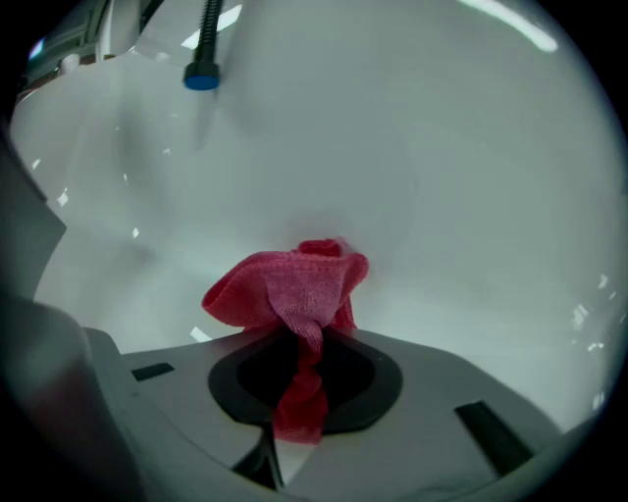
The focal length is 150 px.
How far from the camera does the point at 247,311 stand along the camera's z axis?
94 millimetres

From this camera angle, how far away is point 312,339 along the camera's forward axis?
82 millimetres

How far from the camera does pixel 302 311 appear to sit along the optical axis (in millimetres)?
81

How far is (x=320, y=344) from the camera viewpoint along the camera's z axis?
8.3 cm
